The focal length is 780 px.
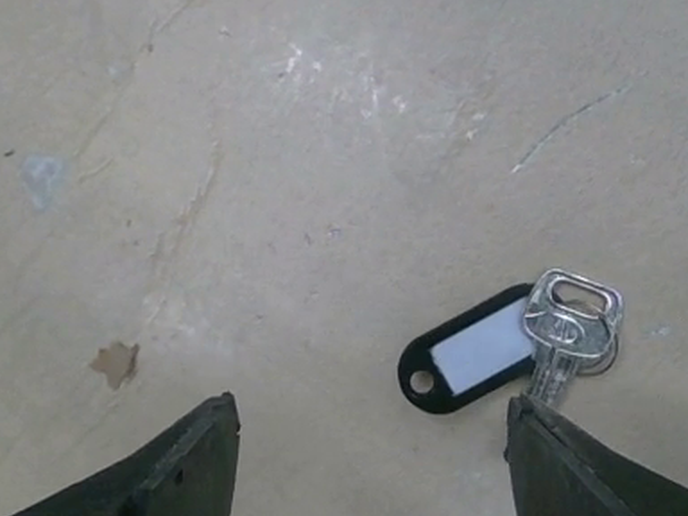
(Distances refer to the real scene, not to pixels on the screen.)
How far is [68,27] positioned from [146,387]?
11.3cm

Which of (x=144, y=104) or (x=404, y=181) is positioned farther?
(x=144, y=104)

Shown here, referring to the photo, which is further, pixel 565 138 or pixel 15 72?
pixel 15 72

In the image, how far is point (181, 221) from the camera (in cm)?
23.6

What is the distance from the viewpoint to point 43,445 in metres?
0.26

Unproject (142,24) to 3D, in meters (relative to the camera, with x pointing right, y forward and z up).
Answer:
(-0.060, 0.236, 0.070)

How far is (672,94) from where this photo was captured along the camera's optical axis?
194 millimetres

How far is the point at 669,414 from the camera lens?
0.20 metres

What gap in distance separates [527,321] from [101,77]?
0.15 metres

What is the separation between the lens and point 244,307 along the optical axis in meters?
0.23

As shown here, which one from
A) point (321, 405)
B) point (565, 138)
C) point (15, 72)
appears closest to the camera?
point (565, 138)

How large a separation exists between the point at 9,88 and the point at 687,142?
203 millimetres

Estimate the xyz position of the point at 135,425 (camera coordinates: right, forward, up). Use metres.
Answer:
(-0.065, 0.246, -0.052)

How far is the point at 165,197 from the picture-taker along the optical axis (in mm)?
237

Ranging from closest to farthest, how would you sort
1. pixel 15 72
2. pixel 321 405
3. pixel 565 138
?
pixel 565 138 < pixel 321 405 < pixel 15 72

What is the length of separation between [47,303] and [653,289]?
183 mm

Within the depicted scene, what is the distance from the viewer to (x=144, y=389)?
0.24 meters

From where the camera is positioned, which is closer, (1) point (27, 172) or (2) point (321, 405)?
(2) point (321, 405)

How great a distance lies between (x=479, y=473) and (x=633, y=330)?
0.06 metres

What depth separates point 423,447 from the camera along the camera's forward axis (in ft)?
0.72

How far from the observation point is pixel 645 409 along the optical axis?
200mm

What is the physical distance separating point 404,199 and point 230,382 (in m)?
0.08

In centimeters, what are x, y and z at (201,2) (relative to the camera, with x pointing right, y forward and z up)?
(-4.1, 23.0, 7.5)
